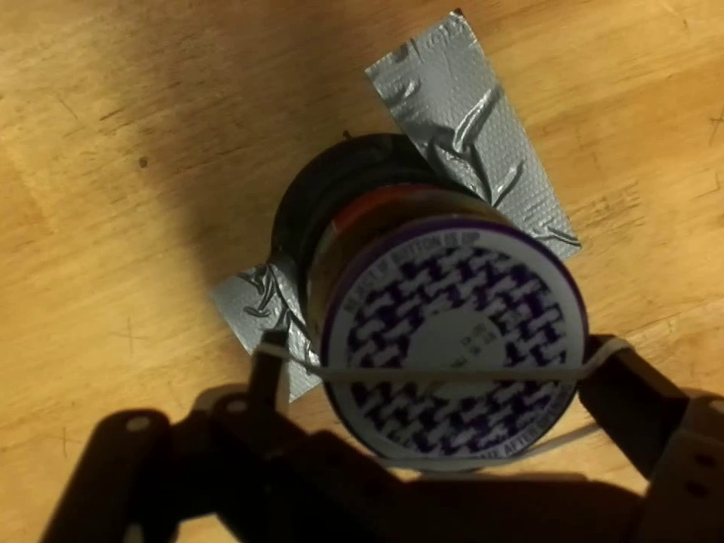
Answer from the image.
am i right that the spot at pixel 177,454 is further from camera than the spot at pixel 265,113
Options: Yes | No

No

So how far away from us is the spot at pixel 314,148 in this picture?
Options: 89.5 cm | 13.6 cm | 47.7 cm | 25.5 cm

25.5 cm

how far away is the spot at pixel 108,453 from the camera in this shot
Options: 16.6 cm | 9.8 cm | 28.1 cm

9.8 cm

